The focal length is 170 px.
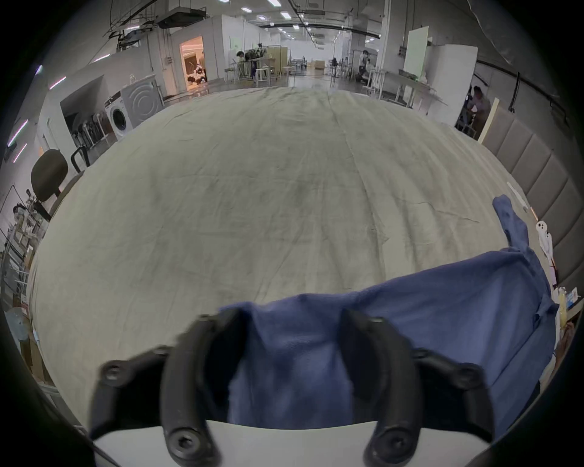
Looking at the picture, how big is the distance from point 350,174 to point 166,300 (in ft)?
0.740

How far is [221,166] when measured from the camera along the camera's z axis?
201 millimetres

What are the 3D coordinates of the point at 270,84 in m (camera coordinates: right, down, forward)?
(-0.546, -3.694, 3.219)

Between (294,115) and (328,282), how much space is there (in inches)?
13.66

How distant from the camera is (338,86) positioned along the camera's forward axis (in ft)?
11.249

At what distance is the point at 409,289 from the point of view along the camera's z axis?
5.15 inches

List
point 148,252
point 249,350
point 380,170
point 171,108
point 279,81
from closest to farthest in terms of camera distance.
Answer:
point 249,350 → point 148,252 → point 380,170 → point 171,108 → point 279,81

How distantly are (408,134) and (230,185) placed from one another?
1.342 ft

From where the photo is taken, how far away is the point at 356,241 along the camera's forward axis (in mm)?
139

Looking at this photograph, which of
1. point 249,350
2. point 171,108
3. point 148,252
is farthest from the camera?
point 171,108

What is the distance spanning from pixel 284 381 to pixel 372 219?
0.155 meters

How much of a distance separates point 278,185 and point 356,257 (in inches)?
4.21

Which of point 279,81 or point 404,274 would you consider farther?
point 279,81

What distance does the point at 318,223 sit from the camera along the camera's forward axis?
148 mm

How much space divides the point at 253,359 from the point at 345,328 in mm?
71

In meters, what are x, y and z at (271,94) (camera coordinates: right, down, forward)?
(-0.073, -0.489, 0.475)

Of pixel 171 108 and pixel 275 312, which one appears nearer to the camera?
pixel 275 312

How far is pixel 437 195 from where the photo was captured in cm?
18.1

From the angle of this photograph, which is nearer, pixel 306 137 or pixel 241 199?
pixel 241 199

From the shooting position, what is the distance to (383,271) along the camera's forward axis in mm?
123

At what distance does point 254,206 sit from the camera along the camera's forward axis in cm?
16.0

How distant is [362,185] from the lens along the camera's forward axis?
0.180 meters

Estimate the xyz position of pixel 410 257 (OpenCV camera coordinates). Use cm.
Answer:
(10.4, 2.1, 12.9)
